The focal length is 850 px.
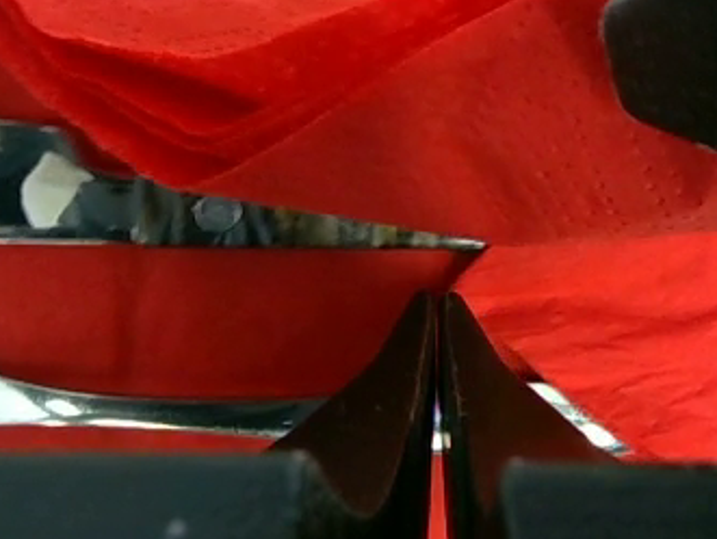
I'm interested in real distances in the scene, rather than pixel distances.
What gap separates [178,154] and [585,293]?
80 mm

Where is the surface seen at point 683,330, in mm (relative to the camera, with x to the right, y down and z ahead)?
(65, 12, 166)

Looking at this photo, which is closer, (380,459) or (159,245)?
(380,459)

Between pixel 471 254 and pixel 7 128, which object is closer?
pixel 7 128

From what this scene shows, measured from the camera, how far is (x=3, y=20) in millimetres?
124

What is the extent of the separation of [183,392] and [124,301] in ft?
0.060

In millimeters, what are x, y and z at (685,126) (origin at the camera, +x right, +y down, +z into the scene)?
(27, -12, 68)

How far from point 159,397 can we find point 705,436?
0.110 metres

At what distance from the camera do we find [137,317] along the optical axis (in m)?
0.141

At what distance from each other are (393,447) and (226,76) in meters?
0.062

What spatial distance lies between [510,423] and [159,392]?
0.072 m

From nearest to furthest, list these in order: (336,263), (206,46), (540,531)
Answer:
(540,531) < (206,46) < (336,263)

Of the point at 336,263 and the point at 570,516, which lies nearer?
the point at 570,516

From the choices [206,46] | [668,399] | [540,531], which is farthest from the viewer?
[668,399]

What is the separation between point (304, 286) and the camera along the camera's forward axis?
14.6 centimetres

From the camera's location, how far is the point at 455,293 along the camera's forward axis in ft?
0.496

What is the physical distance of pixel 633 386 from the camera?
0.548 ft

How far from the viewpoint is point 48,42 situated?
0.120m

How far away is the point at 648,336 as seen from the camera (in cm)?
16.5

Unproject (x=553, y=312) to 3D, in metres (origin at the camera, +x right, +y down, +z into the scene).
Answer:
(0.037, 0.008, 0.159)

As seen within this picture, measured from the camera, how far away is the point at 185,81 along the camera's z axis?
0.123 m

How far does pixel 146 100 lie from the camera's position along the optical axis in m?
0.124

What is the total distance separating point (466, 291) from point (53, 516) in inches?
4.76
